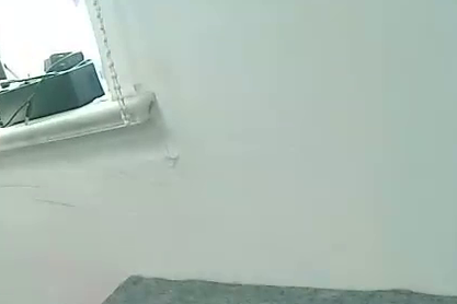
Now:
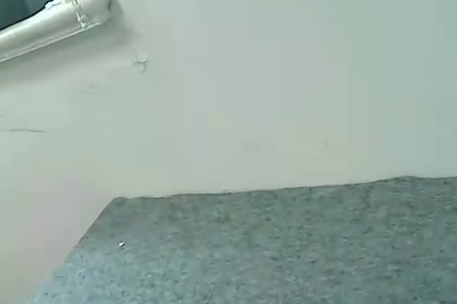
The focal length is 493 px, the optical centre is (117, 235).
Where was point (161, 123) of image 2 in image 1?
[183, 213]
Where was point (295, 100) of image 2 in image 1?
[306, 208]
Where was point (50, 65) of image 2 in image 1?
[90, 150]
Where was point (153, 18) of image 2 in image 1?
[187, 124]
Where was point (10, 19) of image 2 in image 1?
[60, 108]
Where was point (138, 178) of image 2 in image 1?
[156, 260]
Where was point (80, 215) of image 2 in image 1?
[96, 287]
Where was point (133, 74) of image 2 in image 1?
[163, 168]
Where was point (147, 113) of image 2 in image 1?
[171, 202]
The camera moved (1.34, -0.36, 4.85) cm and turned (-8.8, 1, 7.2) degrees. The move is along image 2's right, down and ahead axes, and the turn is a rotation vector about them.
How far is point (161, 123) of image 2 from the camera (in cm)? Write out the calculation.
Same point in image 1: (183, 213)
Lens distortion: small
With the camera's turn undone = (183, 213) rotated by (8.8, -1, -7.2) degrees = (167, 129)
Disparity in x = 167 − 161 = 6 px, too small to triangulate
Estimated depth ≈ 61.2 cm
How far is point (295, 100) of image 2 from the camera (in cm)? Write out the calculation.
Same point in image 1: (306, 208)
Lens distortion: small
With the camera's turn undone = (306, 208) rotated by (8.8, -1, -7.2) degrees = (291, 108)
Disparity in y = 108 − 100 = 8 px, too small to triangulate
Estimated depth ≈ 51.0 cm
